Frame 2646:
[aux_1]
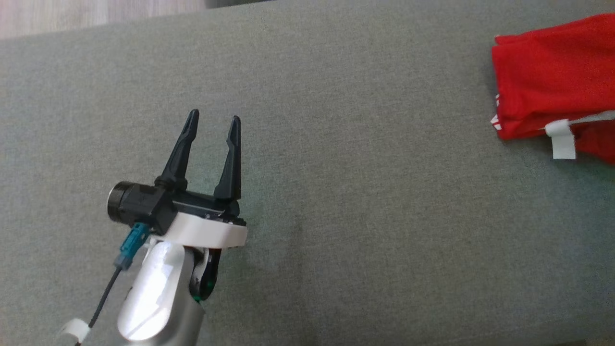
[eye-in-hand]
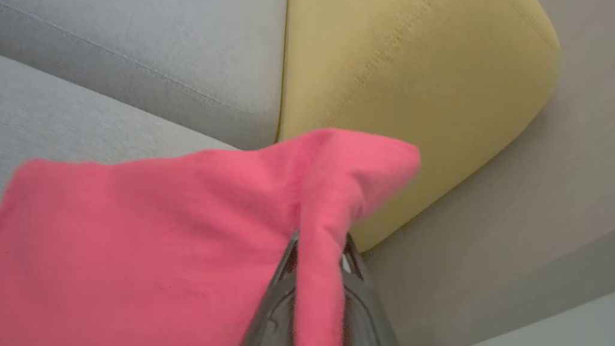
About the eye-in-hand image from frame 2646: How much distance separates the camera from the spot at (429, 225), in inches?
22.5
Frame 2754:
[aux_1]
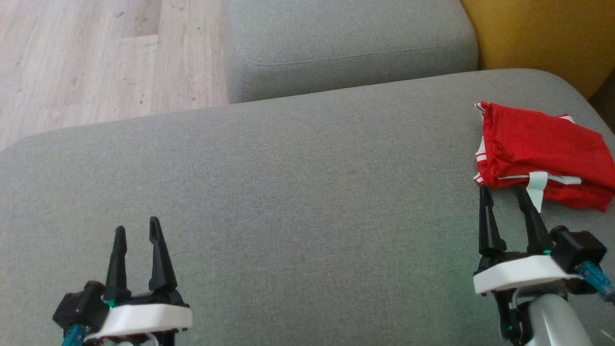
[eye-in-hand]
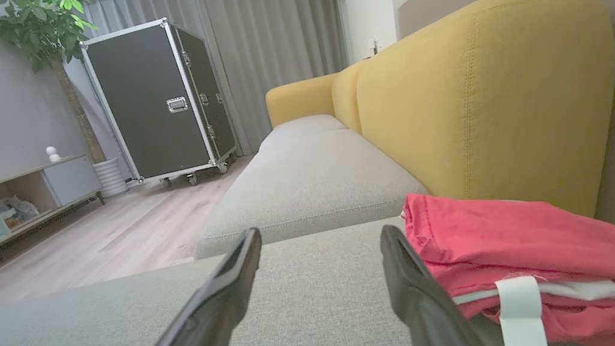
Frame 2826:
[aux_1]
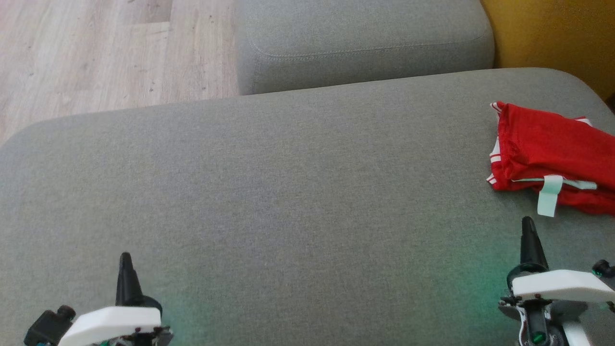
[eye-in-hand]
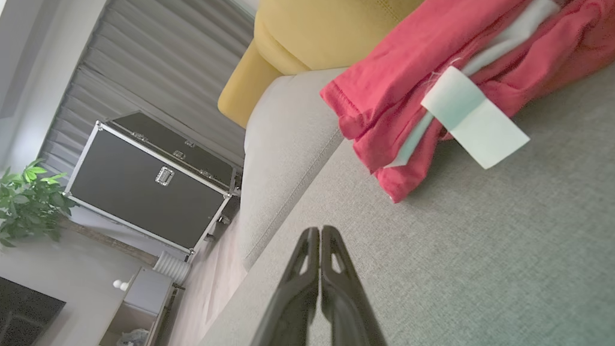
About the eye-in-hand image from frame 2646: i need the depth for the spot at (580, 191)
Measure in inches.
15.4
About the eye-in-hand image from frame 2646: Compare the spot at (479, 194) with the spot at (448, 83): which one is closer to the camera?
spot at (448, 83)
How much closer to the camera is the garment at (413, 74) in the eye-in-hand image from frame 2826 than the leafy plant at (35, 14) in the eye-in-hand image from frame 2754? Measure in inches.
93.2
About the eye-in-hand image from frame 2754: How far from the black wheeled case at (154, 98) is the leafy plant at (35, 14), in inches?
48.5
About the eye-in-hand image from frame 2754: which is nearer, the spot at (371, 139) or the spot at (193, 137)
spot at (371, 139)
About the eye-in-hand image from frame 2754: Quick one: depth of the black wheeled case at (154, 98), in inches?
98.6
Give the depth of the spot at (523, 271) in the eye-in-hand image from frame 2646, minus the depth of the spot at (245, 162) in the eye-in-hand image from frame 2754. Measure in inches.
-110.2
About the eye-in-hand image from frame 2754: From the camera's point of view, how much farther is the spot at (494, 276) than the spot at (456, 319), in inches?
5.2
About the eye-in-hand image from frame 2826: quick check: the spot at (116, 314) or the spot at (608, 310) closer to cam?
spot at (608, 310)
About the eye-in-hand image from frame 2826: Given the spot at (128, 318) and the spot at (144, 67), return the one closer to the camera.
spot at (128, 318)
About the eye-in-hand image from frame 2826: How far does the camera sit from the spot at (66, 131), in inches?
132.8
